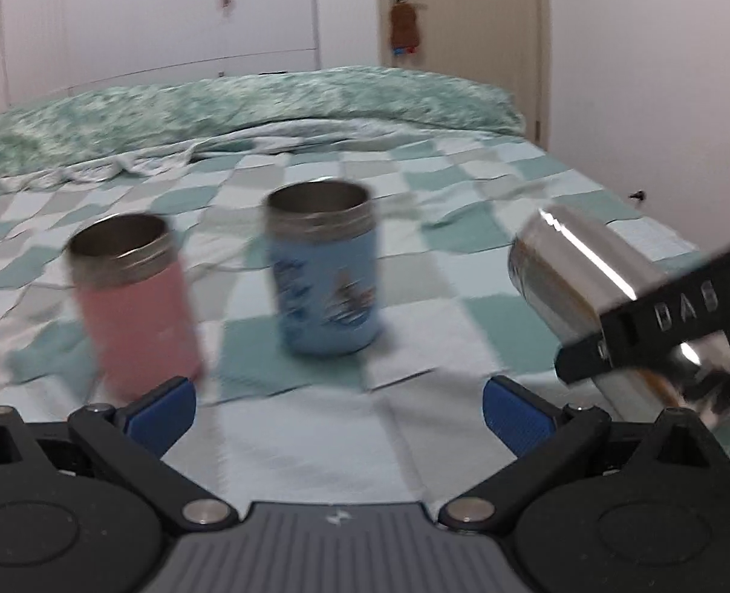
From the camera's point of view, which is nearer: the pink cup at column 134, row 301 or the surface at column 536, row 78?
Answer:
pink cup at column 134, row 301
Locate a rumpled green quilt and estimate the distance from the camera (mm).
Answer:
column 246, row 119, 925 millimetres
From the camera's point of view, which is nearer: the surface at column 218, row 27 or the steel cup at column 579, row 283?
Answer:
steel cup at column 579, row 283
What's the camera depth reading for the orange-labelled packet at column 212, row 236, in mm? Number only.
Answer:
Not in view.
